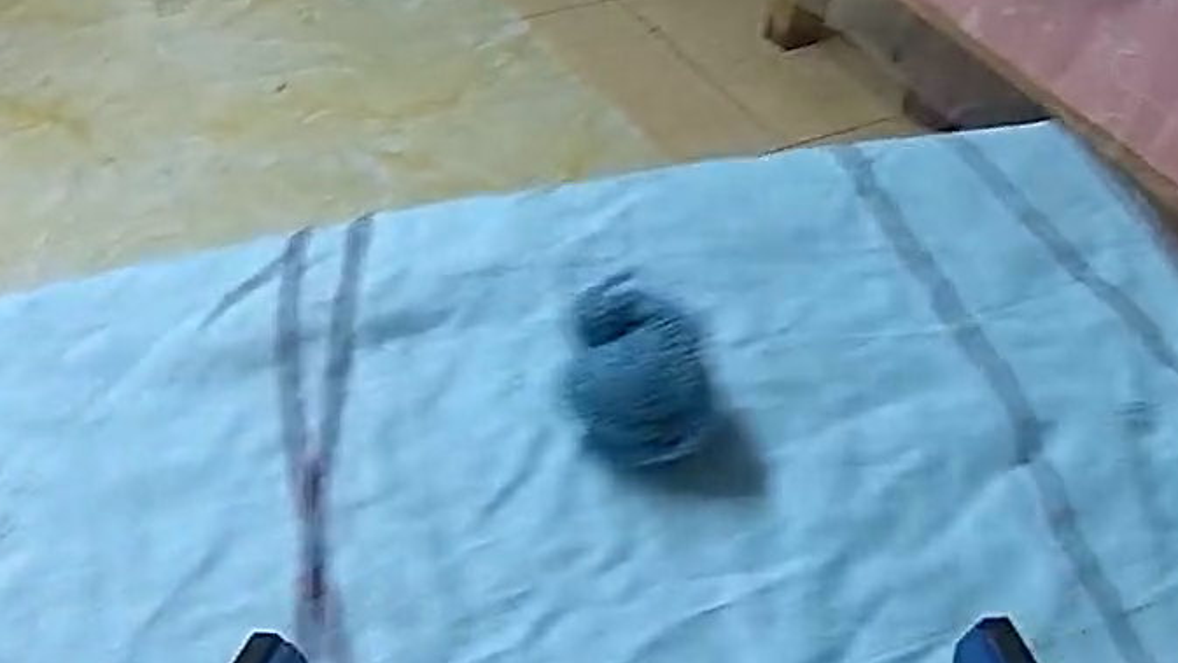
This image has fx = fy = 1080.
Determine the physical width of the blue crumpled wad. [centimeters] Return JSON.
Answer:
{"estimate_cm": 3.0}
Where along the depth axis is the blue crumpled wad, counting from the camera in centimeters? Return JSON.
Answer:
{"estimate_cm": 22.0}
